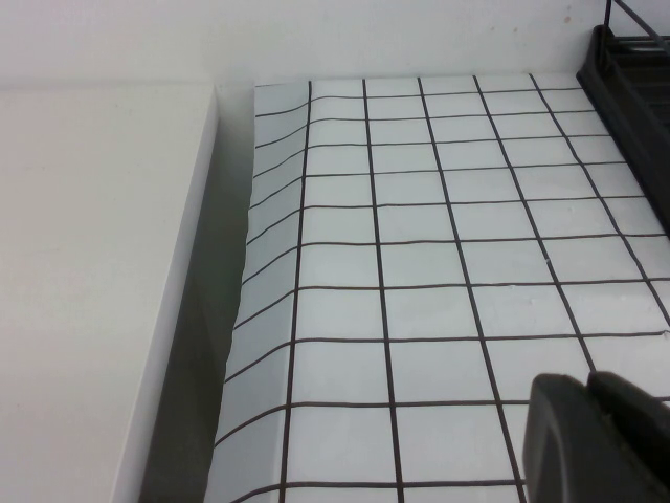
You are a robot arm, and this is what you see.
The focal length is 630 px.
<question>quick q: the spot at pixel (208, 150) under 220 mm from the cam? Answer yes or no.</question>
<answer>no</answer>
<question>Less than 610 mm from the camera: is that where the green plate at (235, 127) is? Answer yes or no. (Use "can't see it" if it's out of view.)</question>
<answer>can't see it</answer>
<question>Point to a white ledge. (Use "can't see it" if it's out of view.)</question>
<answer>(94, 263)</answer>
<question>Determine whether the white gridded table at (420, 263) is located at a distance greater than 310 mm from the camera. Answer yes or no. (Use "can't see it" if it's out of view.)</question>
<answer>yes</answer>
